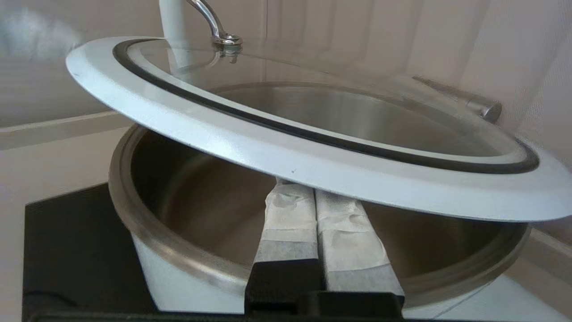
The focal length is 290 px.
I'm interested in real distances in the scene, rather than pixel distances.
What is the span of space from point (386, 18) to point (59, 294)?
0.484 meters

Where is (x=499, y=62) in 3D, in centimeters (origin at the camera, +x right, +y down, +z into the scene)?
(22.5, -10.6, 30.2)

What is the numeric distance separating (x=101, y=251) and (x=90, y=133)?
29.0 cm

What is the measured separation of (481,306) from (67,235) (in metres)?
0.355

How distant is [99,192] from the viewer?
353 millimetres

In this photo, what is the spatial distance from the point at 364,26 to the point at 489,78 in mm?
199

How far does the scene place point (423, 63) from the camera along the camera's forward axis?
14.84 inches

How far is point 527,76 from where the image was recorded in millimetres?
285

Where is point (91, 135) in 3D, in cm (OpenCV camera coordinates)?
(-32.8, -4.4, 47.9)

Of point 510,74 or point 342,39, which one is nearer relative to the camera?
point 510,74

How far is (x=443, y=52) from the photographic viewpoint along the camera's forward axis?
0.352 metres

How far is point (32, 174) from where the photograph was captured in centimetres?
37.9

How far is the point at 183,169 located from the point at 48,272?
14.7 cm

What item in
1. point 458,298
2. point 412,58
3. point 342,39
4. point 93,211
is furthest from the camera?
point 342,39

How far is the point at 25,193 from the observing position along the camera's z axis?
34.4 centimetres

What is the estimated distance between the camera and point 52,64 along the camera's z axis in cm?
46.0

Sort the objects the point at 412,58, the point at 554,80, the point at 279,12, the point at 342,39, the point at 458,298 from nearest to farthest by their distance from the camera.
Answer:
the point at 458,298 < the point at 554,80 < the point at 412,58 < the point at 342,39 < the point at 279,12

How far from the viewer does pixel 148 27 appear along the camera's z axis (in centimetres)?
51.4

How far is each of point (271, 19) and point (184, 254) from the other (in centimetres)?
61.3

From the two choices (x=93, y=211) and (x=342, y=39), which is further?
(x=342, y=39)

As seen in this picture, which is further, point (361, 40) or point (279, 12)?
point (279, 12)

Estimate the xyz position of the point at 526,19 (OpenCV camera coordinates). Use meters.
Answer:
(0.232, -0.138, 0.277)

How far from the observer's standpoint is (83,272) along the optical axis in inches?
10.09
